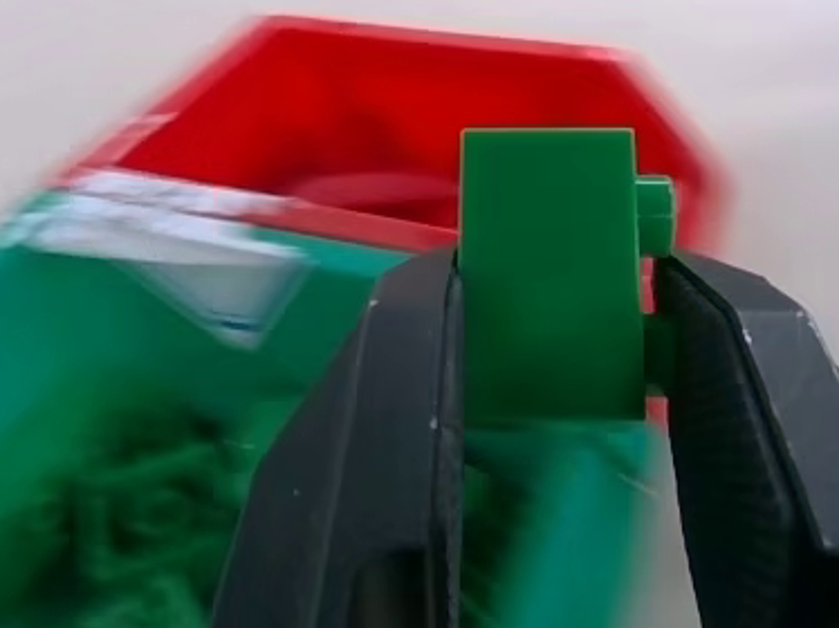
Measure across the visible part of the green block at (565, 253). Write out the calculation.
Real span ≈ 3.1 cm
Opposite edges: (565, 128), (565, 418)
Span in pixels = 418 - 128 = 290 px
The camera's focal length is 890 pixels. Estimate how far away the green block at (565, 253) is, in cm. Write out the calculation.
Depth = focal length · real span / span in pixels = 890 · 3.1 / 290 = 9.5 cm
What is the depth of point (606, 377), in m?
0.089
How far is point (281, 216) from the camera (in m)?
0.234
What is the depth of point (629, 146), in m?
0.096
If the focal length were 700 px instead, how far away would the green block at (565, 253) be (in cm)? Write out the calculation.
Depth = focal length · real span / span in pixels = 700 · 3.1 / 290 = 7.5 cm
